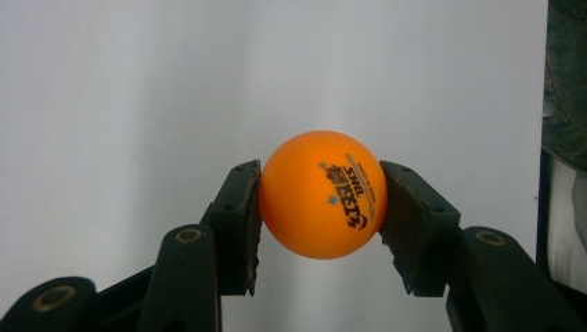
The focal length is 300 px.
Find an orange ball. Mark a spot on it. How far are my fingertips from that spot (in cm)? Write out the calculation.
Where the fingertips would meet: at (319, 186), depth ≈ 11.4 cm
Orange ball: at (323, 194), depth ≈ 7.0 cm
Ahead = object depth - fingertip depth = 7.0 - 11.4 = -4.4 cm
Right of the fingertips ≈ -0.3 cm
Down from the fingertips ≈ -0.1 cm
Distance = sqrt(ahead^2 + right^2 + down^2) = sqrt((-4.4)^2 + (-0.3)^2 + (-0.1)^2) = 4.4 cm
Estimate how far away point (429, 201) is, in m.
0.072
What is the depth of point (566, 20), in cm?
26.8
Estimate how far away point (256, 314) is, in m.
0.197
